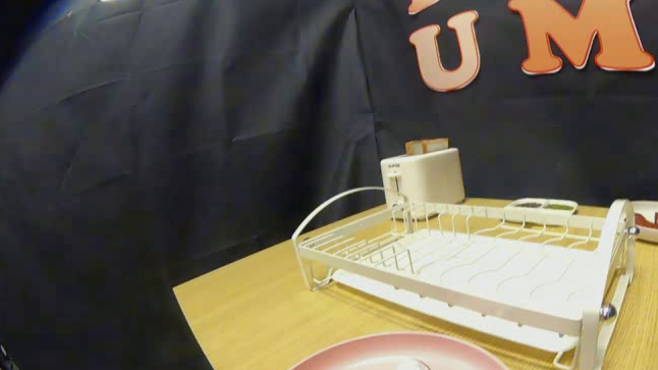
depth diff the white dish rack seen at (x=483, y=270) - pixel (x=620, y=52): -4.5 in
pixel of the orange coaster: can't see any orange coaster
